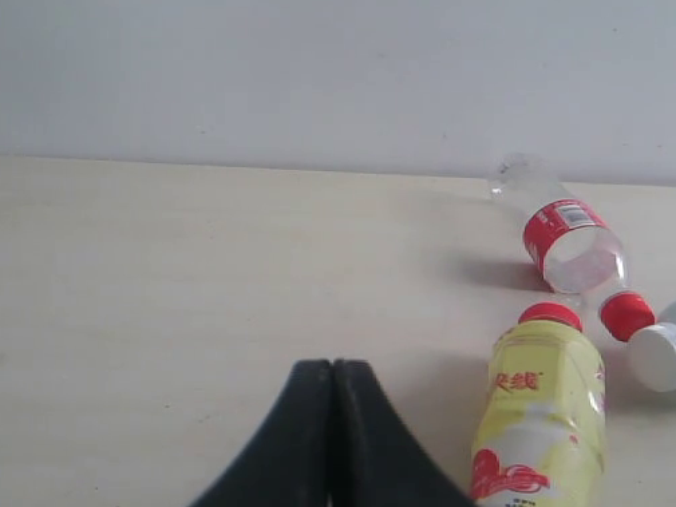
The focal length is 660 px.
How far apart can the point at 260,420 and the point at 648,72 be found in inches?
21.98

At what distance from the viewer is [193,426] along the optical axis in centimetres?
37.4

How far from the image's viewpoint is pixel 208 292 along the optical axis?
48.5 cm

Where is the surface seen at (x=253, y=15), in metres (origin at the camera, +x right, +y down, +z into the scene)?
(-0.078, -0.220, 0.604)

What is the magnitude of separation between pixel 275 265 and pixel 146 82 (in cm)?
24.0

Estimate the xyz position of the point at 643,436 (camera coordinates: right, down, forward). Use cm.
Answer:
(18.4, 11.0, 40.7)

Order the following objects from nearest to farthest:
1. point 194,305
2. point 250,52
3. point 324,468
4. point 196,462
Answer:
point 324,468, point 196,462, point 194,305, point 250,52

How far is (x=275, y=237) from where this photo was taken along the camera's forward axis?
56.4cm

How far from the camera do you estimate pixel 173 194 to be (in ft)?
2.007

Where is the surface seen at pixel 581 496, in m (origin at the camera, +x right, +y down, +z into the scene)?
(0.106, 0.105, 0.293)

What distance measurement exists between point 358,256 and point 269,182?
152 mm

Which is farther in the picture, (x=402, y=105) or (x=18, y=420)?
(x=402, y=105)

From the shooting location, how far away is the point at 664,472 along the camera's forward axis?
15.15 inches

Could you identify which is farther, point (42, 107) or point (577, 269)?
point (42, 107)

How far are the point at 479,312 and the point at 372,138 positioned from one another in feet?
0.863

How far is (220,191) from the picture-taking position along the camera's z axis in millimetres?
627

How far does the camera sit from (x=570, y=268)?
494mm

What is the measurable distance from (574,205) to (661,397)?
0.504 ft

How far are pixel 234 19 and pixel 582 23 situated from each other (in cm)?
34.1

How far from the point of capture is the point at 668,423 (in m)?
0.420

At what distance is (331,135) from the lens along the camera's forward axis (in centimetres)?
68.3

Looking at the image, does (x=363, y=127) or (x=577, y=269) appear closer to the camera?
(x=577, y=269)

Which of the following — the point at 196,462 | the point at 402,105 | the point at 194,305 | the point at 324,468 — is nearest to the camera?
the point at 324,468
